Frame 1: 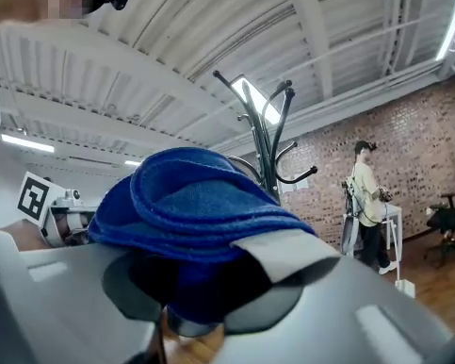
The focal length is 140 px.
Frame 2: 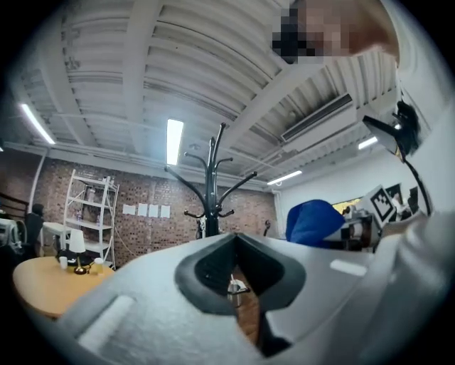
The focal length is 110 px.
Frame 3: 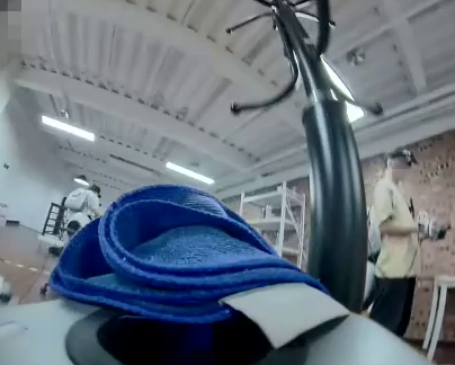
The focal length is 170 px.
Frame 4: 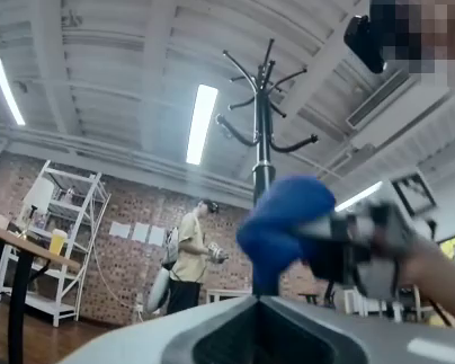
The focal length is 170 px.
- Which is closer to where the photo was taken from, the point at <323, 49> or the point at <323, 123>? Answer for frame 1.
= point at <323, 49>
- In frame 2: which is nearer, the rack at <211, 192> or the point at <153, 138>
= rack at <211, 192>
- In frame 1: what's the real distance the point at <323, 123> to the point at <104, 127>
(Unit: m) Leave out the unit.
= 3.9
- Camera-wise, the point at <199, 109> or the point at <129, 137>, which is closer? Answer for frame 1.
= point at <199, 109>
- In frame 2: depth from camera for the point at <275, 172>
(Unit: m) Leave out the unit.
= 3.7
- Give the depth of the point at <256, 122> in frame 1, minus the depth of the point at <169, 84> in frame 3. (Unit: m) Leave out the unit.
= -1.8
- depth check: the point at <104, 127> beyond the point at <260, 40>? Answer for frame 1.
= yes
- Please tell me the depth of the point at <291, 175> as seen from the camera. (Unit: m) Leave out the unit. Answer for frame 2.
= 2.7
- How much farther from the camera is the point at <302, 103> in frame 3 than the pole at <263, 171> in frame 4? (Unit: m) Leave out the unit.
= 1.9
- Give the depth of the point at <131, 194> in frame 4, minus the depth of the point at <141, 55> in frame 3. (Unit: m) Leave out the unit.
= 0.9
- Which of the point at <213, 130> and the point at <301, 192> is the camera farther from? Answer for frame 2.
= point at <301, 192>
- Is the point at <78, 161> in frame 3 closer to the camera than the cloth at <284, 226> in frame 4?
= no
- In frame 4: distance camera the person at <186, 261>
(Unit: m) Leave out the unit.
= 1.3
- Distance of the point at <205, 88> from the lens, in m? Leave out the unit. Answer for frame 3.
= 2.3
